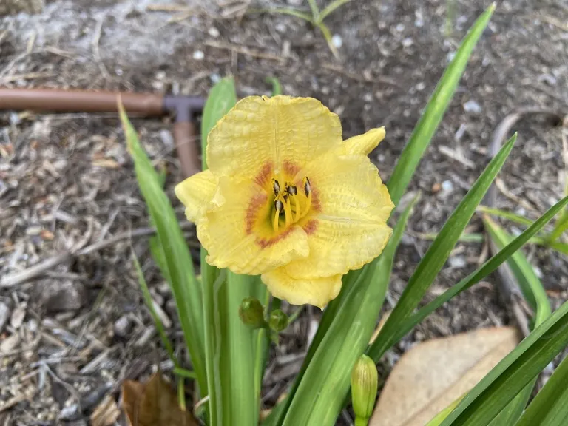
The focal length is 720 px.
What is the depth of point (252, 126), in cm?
26.5
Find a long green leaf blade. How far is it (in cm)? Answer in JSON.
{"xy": [399, 183], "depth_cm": 32.0}
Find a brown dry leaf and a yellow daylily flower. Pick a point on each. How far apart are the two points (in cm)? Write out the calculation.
Brown dry leaf: pixel (440, 374), depth ≈ 35.0 cm
Yellow daylily flower: pixel (289, 197), depth ≈ 28.2 cm
Difference across the image ≈ 11.2 cm
Depth difference = 35.0 - 28.2 = 6.8 cm
Straight-line distance = sqrt(difference across the image^2 + depth difference^2) = sqrt(11.2^2 + 6.8^2) = 13.1 cm
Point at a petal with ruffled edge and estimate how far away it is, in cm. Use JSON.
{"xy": [271, 135], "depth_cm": 27.2}
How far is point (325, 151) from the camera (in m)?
0.278
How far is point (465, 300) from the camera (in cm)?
40.0
